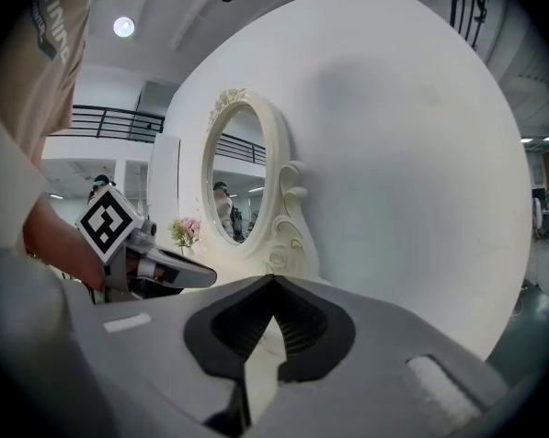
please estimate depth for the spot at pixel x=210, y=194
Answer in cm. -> 66.2 cm or so.
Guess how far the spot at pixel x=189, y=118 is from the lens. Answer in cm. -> 95.2 cm from the camera.
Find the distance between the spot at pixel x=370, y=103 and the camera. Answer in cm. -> 20.8 cm or so.
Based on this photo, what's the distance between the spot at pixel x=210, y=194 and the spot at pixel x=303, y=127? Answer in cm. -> Looks like 54.5 cm.
